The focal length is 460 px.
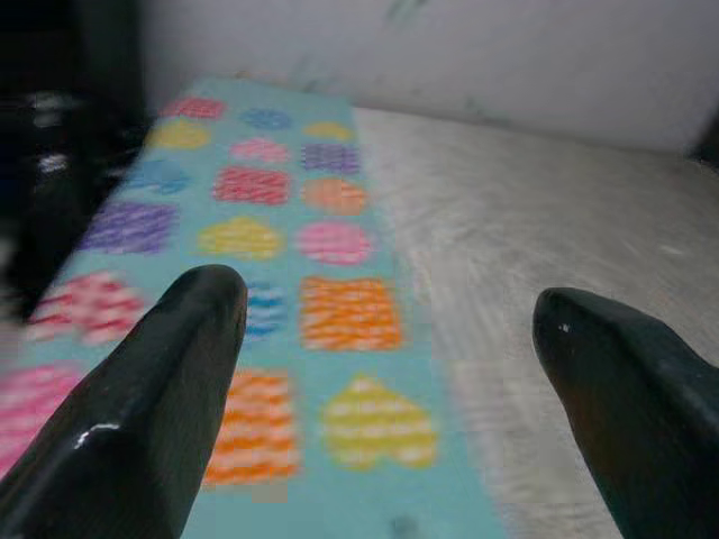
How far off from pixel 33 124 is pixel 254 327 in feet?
2.628

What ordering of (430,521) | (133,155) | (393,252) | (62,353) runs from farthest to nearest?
1. (133,155)
2. (393,252)
3. (62,353)
4. (430,521)

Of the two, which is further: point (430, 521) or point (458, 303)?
point (458, 303)

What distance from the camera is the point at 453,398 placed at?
53.3 cm

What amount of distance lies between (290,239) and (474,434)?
397 millimetres

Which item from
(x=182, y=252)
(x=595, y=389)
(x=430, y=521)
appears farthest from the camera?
(x=182, y=252)

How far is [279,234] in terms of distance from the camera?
2.393ft

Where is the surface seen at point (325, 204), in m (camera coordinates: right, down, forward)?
(-0.073, -0.114, 0.829)

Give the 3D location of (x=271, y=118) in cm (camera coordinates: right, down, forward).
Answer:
(-22.6, -36.0, 109.3)

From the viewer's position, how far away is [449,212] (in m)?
0.904

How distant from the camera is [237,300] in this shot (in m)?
0.095

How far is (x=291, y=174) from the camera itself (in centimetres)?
89.7

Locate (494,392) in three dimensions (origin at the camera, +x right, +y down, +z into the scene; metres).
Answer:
(0.158, 0.152, 0.554)

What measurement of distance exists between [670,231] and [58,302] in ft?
3.844

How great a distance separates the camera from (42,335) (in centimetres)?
48.5

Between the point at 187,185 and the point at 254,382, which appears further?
the point at 187,185

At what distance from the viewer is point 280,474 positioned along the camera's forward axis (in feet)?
1.368

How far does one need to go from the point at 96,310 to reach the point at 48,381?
104 mm

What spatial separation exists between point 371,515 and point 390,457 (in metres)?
0.062

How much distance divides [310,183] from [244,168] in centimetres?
13.0

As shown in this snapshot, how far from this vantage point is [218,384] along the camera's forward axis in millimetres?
86

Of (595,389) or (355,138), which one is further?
(355,138)

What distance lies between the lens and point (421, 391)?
0.529m
